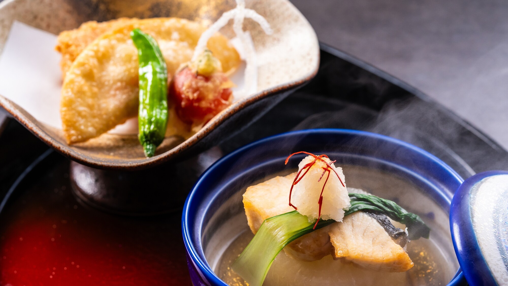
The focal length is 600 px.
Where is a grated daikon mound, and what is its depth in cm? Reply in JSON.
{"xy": [314, 191], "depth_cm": 22.1}
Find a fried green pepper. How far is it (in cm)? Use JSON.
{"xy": [151, 91], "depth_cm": 34.1}
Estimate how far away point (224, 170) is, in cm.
26.6
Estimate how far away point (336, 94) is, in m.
0.40
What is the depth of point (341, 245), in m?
0.22
